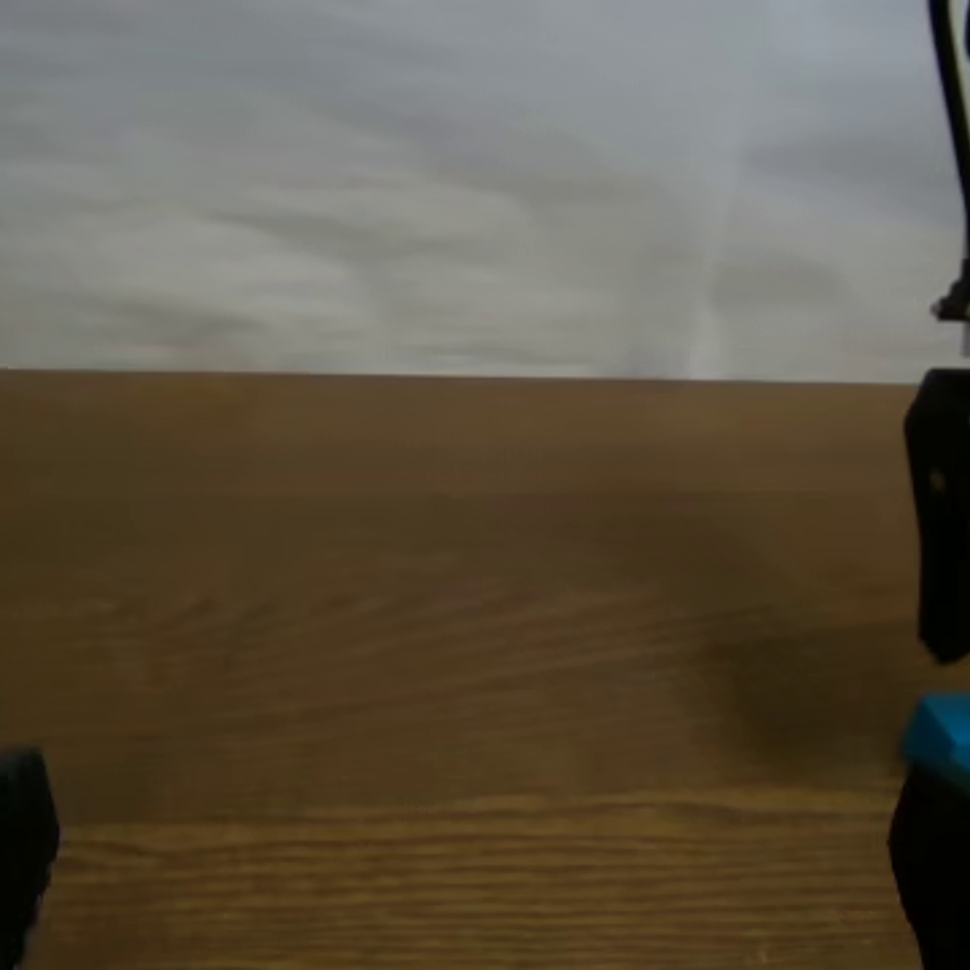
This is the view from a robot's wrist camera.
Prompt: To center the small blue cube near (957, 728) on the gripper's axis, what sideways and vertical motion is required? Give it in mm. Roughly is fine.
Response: 172 millimetres to the right and 150 millimetres down.

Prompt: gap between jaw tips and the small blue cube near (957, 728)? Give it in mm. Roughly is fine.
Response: 296 millimetres.

